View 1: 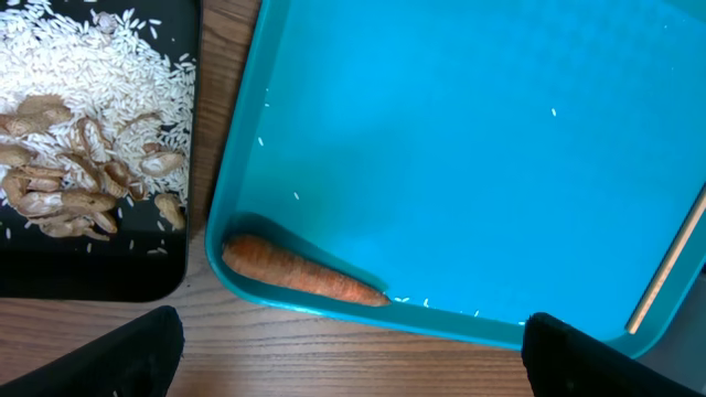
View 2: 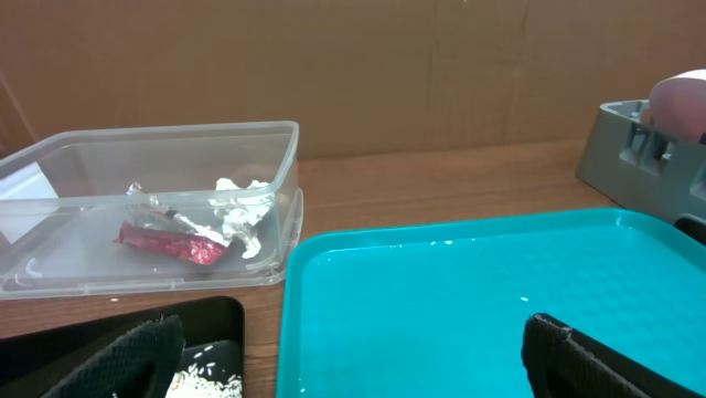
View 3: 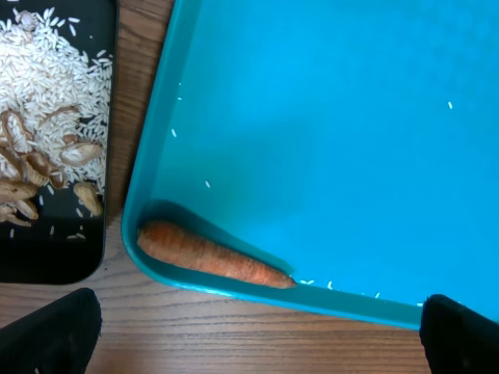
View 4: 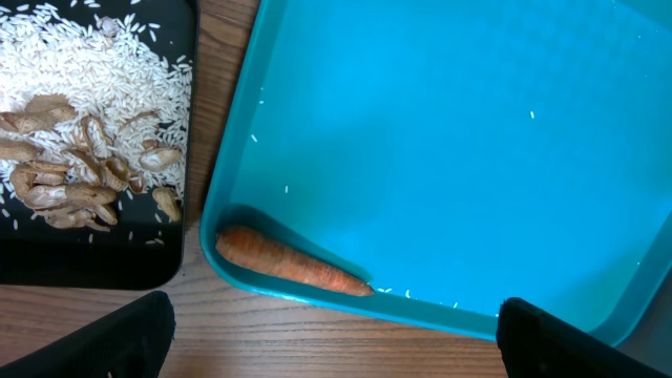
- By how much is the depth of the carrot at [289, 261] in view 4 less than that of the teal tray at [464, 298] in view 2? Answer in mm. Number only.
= 87
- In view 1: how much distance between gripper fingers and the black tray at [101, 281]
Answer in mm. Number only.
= 195
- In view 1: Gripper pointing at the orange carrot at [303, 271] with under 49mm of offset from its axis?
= nope
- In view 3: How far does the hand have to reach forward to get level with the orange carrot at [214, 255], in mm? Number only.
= 124
